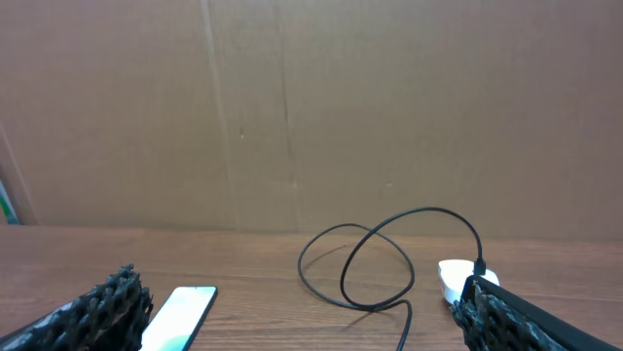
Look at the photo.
Input: how much to move the arm left or right and up or down so it lines up with the phone at (169, 332)
(Unit: inches)
Output: left: 7.6, down: 12.1
Input: What forward advance puts the fingertips level with the phone at (169, 332)? (Unit: inches) Number only.
Output: 9.0
